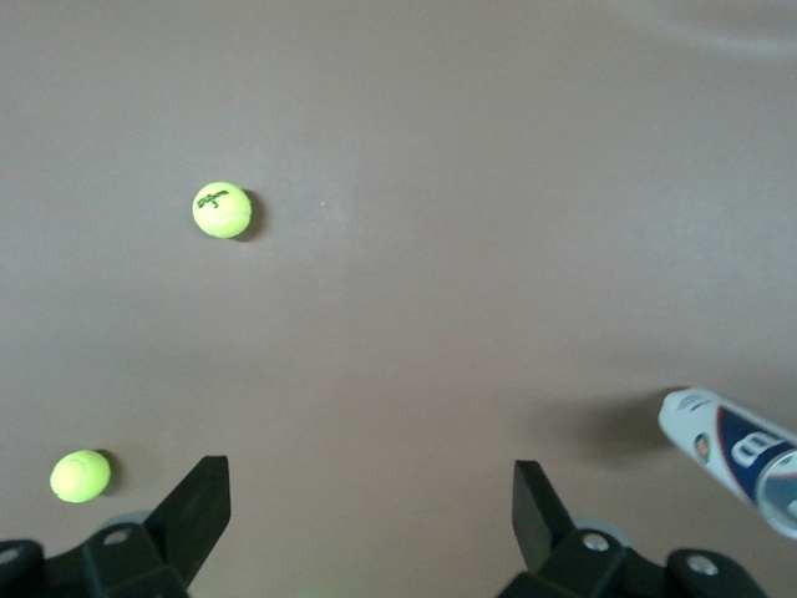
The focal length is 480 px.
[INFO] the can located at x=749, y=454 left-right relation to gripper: Right.
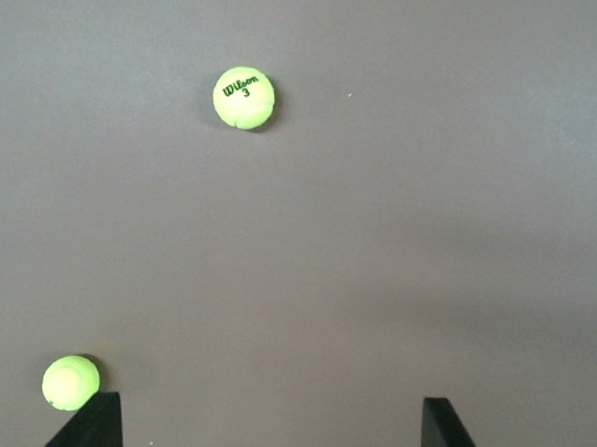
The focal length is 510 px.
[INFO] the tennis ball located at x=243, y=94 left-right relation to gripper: Left.
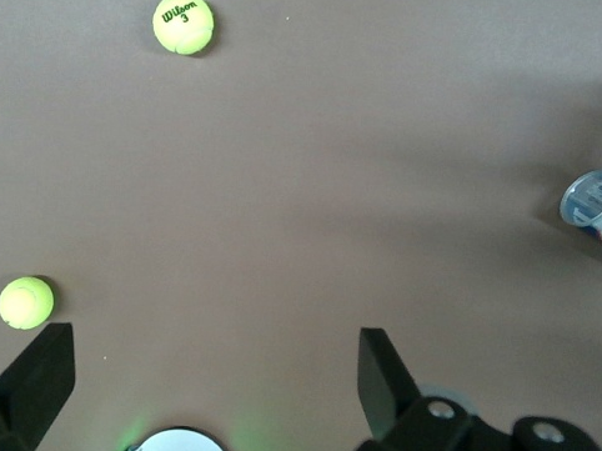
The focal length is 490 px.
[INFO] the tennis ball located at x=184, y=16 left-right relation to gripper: Left.
